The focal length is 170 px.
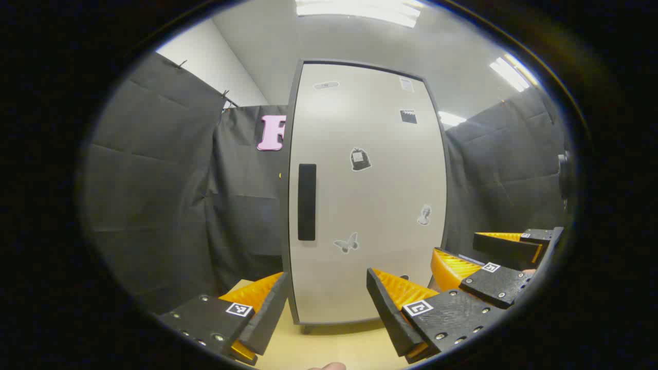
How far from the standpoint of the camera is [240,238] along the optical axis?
0.842 metres

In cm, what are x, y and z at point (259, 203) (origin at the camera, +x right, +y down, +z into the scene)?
(-40.2, 11.2, 90.6)

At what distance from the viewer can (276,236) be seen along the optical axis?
0.888m

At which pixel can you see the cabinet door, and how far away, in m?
[368,196], 0.311 m

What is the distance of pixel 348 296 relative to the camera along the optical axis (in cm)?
30.0

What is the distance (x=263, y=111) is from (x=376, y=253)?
128.3 centimetres

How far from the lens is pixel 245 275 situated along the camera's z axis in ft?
2.721

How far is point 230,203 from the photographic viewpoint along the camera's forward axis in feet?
2.807

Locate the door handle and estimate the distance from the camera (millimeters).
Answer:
[307, 202], 271 millimeters

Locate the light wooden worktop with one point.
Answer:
(333, 347)

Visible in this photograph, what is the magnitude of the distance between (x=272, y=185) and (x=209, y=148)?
54.0 centimetres

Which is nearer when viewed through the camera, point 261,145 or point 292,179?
point 292,179

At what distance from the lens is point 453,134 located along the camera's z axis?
862 mm

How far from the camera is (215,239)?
2.616 ft

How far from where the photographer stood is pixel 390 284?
10.1 cm

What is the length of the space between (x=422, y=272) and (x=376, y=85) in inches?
21.93

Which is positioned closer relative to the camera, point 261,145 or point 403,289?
point 403,289

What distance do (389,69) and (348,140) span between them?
0.328 meters

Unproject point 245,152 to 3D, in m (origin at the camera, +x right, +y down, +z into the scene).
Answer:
(-0.545, -0.262, 0.975)

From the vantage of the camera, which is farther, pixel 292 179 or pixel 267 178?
pixel 267 178
